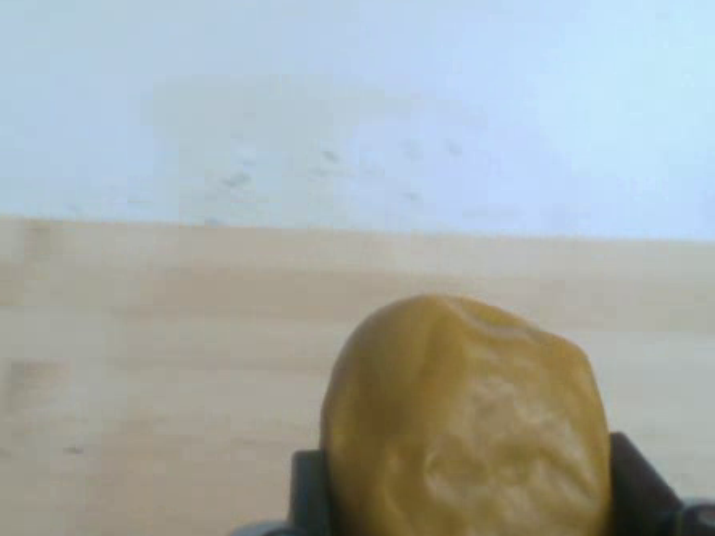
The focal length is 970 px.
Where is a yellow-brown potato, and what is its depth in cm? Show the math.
Pixel: (466, 470)
Endpoints: (330, 475), (608, 466)
Apparent size = √((608 - 330)² + (475 - 466)²) = 278 px
True size ≈ 4.5 cm
Depth = focal length × true size / apparent size = 970 × 4.5 / 278 = 15.7 cm
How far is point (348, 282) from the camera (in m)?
0.424
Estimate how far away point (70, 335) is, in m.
0.401
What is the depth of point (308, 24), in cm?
50.3
